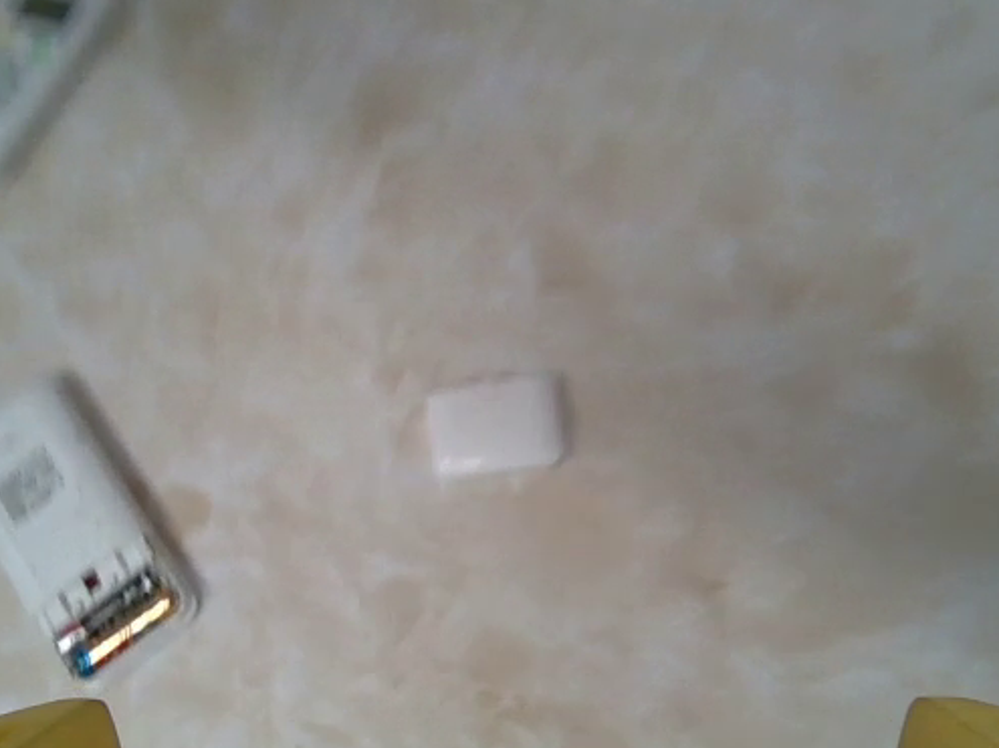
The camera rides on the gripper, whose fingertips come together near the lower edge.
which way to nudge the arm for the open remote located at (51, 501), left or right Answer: left
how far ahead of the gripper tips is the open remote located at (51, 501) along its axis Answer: 20.4 centimetres
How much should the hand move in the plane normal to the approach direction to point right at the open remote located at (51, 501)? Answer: left by 18.0 centimetres / down by 8.6 centimetres
